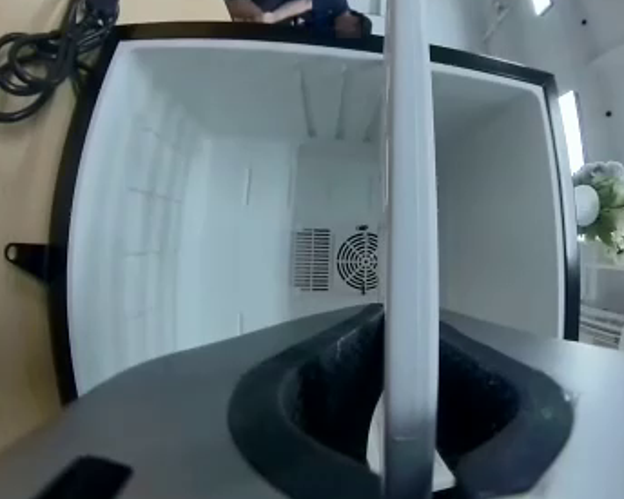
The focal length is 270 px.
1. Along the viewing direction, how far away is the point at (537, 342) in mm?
~64 mm
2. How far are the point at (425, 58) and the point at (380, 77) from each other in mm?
~155 mm
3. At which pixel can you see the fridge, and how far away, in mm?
(260, 240), 402 mm
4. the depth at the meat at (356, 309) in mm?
Not in view
